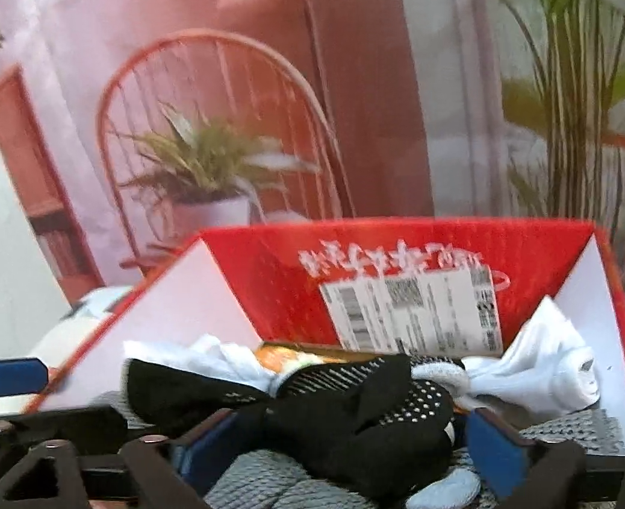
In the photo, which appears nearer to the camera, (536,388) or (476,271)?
(536,388)

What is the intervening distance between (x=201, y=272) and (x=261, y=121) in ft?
0.922

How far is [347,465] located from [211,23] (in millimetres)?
549

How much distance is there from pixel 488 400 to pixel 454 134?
1.276 feet

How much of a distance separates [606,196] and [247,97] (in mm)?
463

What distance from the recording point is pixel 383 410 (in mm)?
164

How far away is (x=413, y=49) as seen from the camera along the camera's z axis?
46.2 centimetres

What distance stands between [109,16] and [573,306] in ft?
2.256

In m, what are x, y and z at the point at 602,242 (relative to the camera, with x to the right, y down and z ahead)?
(0.171, -0.012, 0.228)

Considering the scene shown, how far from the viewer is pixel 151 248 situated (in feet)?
2.550

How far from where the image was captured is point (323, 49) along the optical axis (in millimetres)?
498

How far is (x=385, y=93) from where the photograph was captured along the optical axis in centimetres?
50.2

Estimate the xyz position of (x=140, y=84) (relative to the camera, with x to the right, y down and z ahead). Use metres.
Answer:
(-0.257, -0.257, 0.605)

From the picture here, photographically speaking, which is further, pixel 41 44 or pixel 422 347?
pixel 41 44

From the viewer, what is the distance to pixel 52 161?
755 mm

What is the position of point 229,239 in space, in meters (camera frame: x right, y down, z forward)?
(-0.068, -0.013, 0.367)

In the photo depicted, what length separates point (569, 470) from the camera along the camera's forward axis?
0.071 metres

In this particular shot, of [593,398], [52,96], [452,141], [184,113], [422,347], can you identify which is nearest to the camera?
[593,398]

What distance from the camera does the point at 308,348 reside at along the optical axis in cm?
39.0

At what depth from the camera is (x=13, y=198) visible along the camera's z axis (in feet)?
3.245

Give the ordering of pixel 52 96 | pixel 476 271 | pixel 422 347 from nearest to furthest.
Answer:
pixel 476 271 → pixel 422 347 → pixel 52 96

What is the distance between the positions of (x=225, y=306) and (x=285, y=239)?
0.086m

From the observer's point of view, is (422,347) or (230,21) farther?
(230,21)
